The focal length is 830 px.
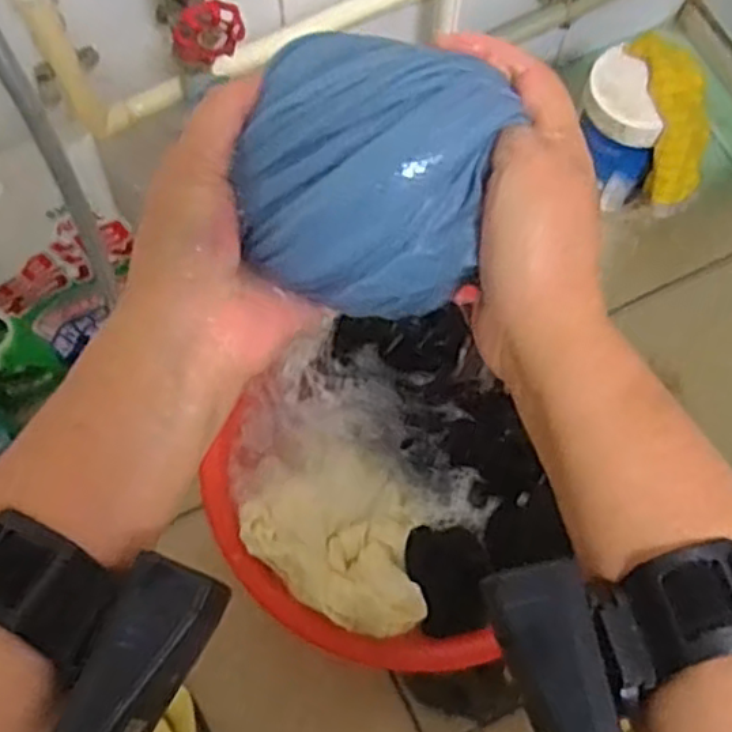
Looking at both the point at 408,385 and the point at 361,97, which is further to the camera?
the point at 408,385

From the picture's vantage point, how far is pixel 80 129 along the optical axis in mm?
700

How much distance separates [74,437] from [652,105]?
677 mm

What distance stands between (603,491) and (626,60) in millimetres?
642

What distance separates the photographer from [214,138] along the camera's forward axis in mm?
333

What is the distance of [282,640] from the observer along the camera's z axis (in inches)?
31.06

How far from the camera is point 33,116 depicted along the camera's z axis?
0.507m

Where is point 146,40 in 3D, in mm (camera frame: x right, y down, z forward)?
(-179, -264, 682)

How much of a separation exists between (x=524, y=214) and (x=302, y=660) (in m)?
0.597

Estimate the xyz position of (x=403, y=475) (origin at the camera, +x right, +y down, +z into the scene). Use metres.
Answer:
(0.035, 0.102, 0.763)

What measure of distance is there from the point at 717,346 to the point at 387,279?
0.662m

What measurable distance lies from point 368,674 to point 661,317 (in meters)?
0.485

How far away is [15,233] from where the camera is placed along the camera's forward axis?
71.8 cm

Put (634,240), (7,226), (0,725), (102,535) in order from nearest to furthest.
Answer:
(0,725)
(102,535)
(7,226)
(634,240)

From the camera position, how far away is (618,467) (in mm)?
285

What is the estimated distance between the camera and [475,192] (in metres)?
0.329

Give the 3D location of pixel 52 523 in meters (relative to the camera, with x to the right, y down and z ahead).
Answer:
(-0.115, 0.057, 0.300)

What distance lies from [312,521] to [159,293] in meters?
0.435

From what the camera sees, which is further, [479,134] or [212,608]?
[479,134]

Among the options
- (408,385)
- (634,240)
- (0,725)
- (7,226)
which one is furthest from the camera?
(634,240)

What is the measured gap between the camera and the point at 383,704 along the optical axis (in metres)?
0.771

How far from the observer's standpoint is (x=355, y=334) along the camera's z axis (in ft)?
2.637

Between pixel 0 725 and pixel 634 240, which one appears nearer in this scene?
pixel 0 725
